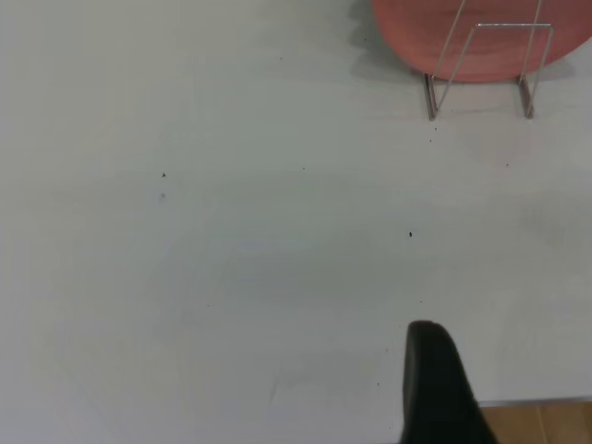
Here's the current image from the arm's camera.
Between the surface at (469, 135) and the surface at (76, 15), the more distant from the lens is the surface at (76, 15).
Between the surface at (393, 101) and the surface at (220, 345), the one closer to the camera is the surface at (220, 345).
The surface at (187, 207) is at a depth of 0.495 metres.
The distance from the camera to the surface at (41, 209) is 0.501 metres.
Measured from the camera, the surface at (92, 326) is 0.453 metres away.
